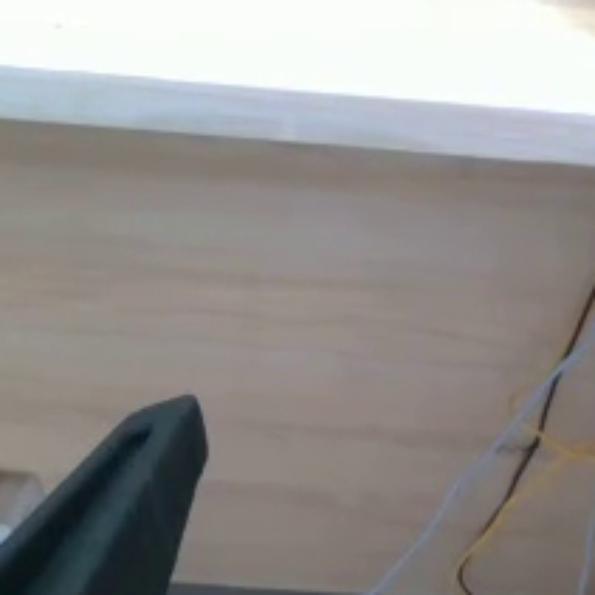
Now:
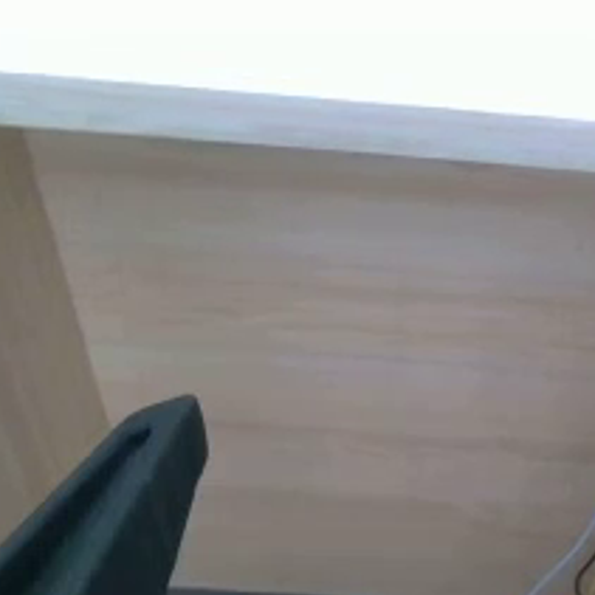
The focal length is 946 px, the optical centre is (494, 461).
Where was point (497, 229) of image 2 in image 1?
[331, 212]
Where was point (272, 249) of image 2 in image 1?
[110, 232]
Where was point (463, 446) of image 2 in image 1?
[329, 433]
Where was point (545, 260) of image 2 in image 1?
[383, 243]
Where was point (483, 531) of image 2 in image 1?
[361, 519]
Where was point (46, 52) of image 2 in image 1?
out of view
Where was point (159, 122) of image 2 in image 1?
out of view
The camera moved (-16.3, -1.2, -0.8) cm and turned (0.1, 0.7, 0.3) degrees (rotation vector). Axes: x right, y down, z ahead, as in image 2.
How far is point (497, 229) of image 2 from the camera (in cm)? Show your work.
Same point in image 1: (331, 212)
Lens distortion: small
Corrected for the turn = (331, 212) rotated by (-0.1, -0.7, -0.3) degrees = (318, 214)
Shift in x = 318 - 497 = -179 px
Pixels from centre = 318 - 494 = -176 px
Depth = (focal length * move right - pixels from centre * move ahead) / shift = (946 * (-16.3) - (-176) * (-0.8)) / (-179) = (-15419.8 - 140.8) / (-179) = -15560.6 / (-179) = 86.9 cm
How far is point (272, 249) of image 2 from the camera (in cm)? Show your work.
Same point in image 1: (110, 232)
Lens distortion: small
Corrected for the turn = (110, 232) rotated by (-0.1, -0.7, -0.3) degrees = (95, 235)
Shift in x = 95 - 272 = -177 px
Pixels from centre = 95 - 494 = -399 px
Depth = (focal length * move right - pixels from centre * move ahead) / shift = (946 * (-16.3) - (-399) * (-0.8)) / (-177) = (-15419.8 - 319.2) / (-177) = -15739 / (-177) = 88.9 cm
